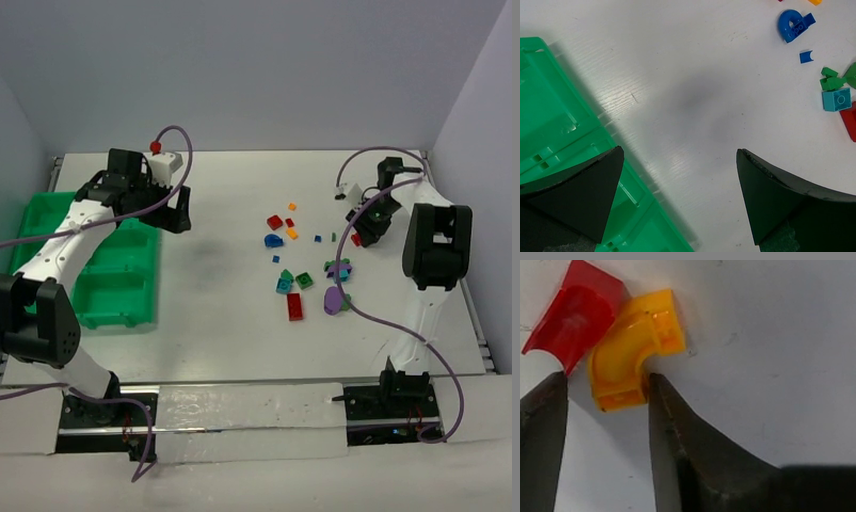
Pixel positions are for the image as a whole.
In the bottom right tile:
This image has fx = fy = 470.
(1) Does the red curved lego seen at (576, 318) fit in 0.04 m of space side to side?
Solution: yes
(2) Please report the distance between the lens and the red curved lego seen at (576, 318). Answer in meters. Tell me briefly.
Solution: The camera is 0.128 m from the red curved lego seen at (576, 318).
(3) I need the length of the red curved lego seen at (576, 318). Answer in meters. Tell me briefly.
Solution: Around 0.028 m long.
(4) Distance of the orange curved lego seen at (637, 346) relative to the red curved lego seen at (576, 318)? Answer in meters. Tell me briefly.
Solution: Somewhere around 0.019 m.
